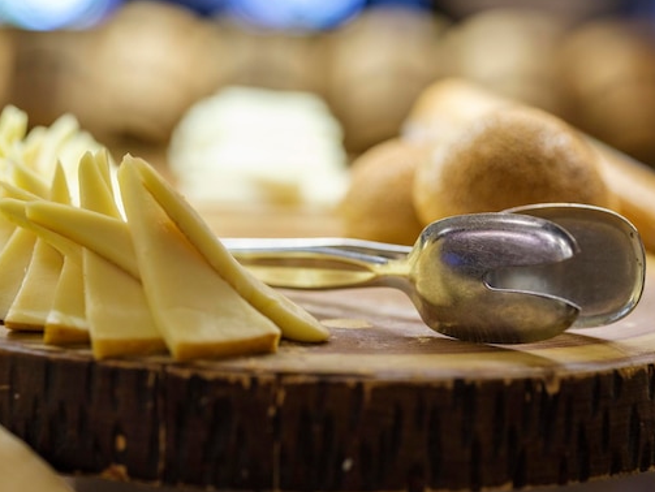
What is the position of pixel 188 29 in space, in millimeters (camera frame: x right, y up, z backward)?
(-322, 501, -2239)

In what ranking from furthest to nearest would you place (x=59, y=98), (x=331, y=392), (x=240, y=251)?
1. (x=59, y=98)
2. (x=240, y=251)
3. (x=331, y=392)

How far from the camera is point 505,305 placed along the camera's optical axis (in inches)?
17.5

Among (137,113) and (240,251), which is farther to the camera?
(137,113)

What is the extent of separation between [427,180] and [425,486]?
0.30 meters

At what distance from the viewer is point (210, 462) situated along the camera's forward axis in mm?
397

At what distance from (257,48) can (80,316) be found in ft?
5.97

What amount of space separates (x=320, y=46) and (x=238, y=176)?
104 centimetres

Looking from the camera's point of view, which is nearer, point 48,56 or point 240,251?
point 240,251

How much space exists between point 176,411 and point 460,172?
30cm

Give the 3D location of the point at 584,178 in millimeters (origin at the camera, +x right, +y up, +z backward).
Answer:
(167, 44, -633)

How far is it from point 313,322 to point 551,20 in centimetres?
193

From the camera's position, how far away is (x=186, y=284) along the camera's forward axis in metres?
0.44

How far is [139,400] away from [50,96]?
6.12 feet

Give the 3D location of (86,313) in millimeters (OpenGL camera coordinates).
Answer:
(-107, -30, -431)

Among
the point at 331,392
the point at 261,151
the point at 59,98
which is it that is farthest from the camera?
the point at 59,98

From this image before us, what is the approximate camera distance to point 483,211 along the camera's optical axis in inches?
24.4

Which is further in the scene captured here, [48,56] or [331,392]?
[48,56]

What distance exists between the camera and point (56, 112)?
7.08 feet

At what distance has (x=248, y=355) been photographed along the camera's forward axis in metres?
0.42

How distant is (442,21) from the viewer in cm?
234

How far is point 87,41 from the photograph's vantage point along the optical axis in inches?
86.8

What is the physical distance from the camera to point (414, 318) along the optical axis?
533mm
